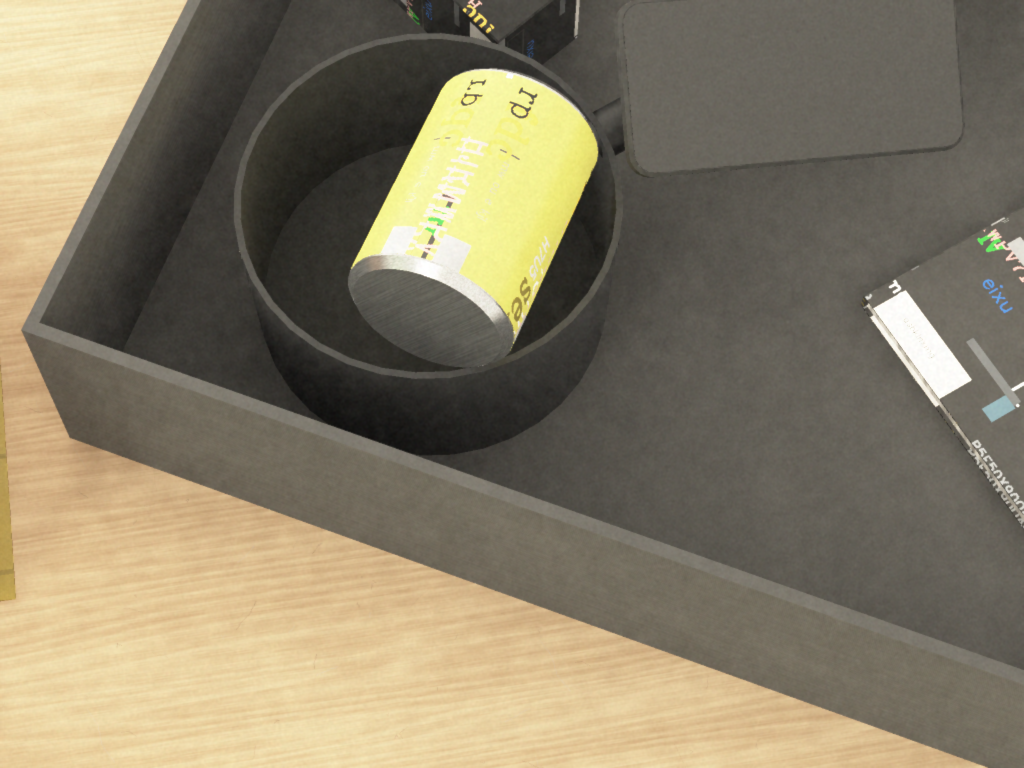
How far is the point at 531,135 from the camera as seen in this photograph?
0.954m

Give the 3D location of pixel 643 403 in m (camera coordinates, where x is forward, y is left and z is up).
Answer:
(1.067, -0.061, -0.009)

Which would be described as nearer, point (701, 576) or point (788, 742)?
point (701, 576)

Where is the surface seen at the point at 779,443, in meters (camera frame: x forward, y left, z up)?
(1.059, -0.124, -0.027)

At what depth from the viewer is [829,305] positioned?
3.567 ft

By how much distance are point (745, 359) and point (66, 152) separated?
345 mm

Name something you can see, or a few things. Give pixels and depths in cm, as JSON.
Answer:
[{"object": "can", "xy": [474, 218], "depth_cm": 93.0}]

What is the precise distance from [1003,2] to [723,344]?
240 mm

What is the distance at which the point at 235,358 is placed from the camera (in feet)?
3.522

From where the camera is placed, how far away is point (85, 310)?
39.51 inches

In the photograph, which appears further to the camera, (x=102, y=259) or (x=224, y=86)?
(x=224, y=86)

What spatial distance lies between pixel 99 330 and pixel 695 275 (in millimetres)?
281

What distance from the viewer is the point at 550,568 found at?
977mm

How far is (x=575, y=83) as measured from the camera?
1.134 meters

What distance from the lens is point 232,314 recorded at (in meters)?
1.083

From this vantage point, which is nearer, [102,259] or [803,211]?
[102,259]

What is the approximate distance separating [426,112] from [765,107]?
17.6cm

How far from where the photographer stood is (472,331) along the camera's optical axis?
94.2 cm
